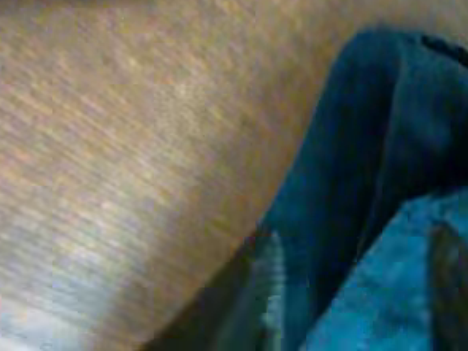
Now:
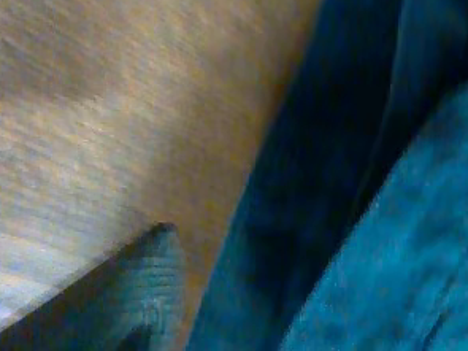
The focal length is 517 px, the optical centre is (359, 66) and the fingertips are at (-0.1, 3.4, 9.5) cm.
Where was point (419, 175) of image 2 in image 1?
[379, 271]
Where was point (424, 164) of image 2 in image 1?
[383, 262]
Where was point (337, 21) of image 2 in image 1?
[331, 120]
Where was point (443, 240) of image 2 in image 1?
[404, 330]
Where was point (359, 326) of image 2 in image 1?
out of view
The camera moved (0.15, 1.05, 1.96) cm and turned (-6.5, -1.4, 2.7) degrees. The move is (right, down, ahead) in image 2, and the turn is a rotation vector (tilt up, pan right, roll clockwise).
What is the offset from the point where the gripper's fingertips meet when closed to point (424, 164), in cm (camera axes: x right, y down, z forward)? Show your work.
Match in image 1: (383, 262)
Lens distortion: too large to triangulate
Depth ≈ 15.8 cm
Right of the camera = (x - centre x) × depth / focal length = (424 - 359) × 15.8 / 517 = 2.0 cm
Down from the camera = (y - centre y) × depth / focal length = (164 - 66) × 15.8 / 517 = 3.0 cm
From the fingertips = (right, down, depth) - fingertips = (2.0, 3.0, 15.8) - (-0.1, 3.4, 9.5) = (2.1, -0.4, 6.3) cm
Between the fingers? no
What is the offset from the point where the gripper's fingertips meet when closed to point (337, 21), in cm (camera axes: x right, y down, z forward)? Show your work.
Match in image 1: (331, 120)
Lens distortion: small
Corrected for the turn = (331, 120) rotated by (6.5, 1.4, -2.7) degrees = (345, 62)
Parallax in y = 62 - 21 = 41 px
Pixels from centre = 62 - 66 = -4 px
Depth = (focal length × move down - pixels from centre × move ahead) / parallax = (517 × 1.05 - (-4) × 1.96) / 41 = (542.85 - (-7.84)) / 41 = 550.69 / 41 = 13.4 cm
Right of the camera = (x - centre x) × depth / focal length = (337 - 359) × 13.4 / 517 = -0.6 cm
Down from the camera = (y - centre y) × depth / focal length = (21 - 66) × 13.4 / 517 = -1.2 cm
From the fingertips = (right, down, depth) - fingertips = (-0.6, -1.2, 13.4) - (-0.1, 3.4, 9.5) = (-0.5, -4.6, 3.9) cm
Between the fingers? no
